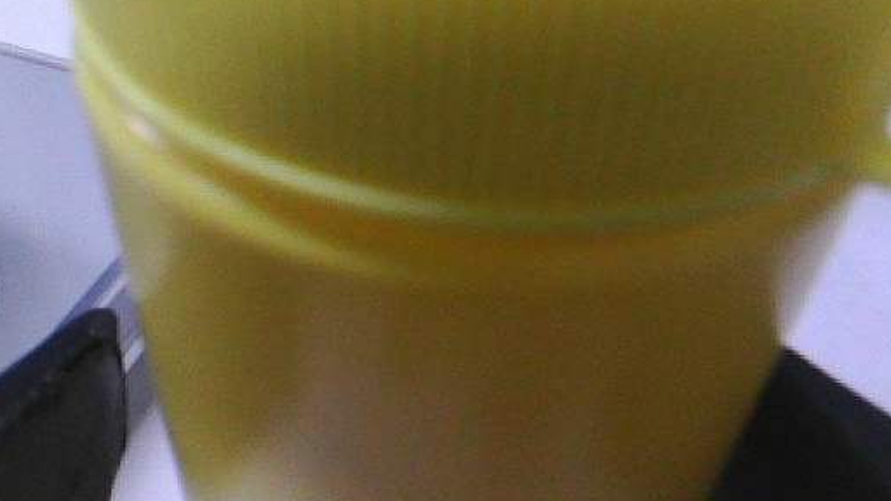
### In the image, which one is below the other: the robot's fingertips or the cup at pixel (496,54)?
the robot's fingertips

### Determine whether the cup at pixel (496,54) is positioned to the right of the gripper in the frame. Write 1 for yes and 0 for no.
1

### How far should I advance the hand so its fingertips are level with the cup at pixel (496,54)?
2.4 cm

